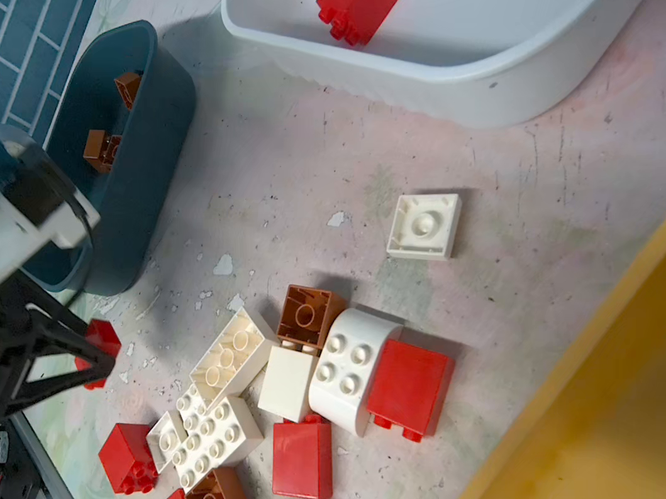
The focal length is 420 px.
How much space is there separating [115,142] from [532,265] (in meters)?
0.40

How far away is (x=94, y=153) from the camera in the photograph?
432 mm

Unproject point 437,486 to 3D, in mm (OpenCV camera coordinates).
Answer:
(50, 110, 213)

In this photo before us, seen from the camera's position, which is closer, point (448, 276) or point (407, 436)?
point (407, 436)

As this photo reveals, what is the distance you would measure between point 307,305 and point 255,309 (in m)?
0.06

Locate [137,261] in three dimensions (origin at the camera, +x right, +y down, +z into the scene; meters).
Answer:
(-0.184, 0.010, 0.374)

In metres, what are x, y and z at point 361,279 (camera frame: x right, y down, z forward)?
(0.015, 0.019, 0.270)

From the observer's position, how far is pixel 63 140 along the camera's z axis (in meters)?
0.43

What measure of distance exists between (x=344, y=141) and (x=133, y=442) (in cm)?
26.1

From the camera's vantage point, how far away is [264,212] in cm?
32.8

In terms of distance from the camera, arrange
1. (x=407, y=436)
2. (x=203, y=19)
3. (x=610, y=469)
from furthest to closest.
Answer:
(x=203, y=19) → (x=407, y=436) → (x=610, y=469)

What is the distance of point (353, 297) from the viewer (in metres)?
0.27

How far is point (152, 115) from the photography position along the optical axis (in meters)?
0.36

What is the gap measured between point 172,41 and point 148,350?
0.33 m

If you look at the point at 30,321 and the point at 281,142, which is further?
the point at 281,142

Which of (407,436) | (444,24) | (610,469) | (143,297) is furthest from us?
(143,297)

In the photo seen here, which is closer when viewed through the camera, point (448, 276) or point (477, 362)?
point (477, 362)

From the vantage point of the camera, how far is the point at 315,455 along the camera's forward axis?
0.754 ft

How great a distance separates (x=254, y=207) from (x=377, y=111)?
4.21 inches

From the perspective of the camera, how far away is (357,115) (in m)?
0.31

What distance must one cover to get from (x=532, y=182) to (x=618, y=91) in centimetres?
4.9

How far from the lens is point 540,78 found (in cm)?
21.6

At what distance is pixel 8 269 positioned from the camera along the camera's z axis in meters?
0.19
